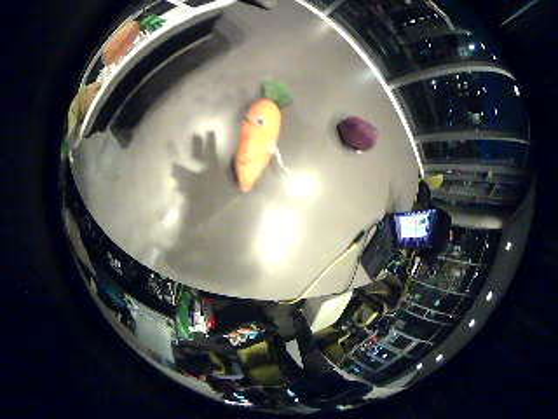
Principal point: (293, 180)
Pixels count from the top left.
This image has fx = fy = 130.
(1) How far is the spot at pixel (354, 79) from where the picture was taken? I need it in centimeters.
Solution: Around 38.8 centimeters
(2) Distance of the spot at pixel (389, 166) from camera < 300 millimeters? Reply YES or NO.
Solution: NO
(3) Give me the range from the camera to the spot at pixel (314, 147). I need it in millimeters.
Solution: Around 312 millimeters
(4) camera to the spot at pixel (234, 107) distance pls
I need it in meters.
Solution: Around 0.219 meters
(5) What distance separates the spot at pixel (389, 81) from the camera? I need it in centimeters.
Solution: Around 132.8 centimeters
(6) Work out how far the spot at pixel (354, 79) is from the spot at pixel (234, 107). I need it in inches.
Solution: Around 17.1 inches
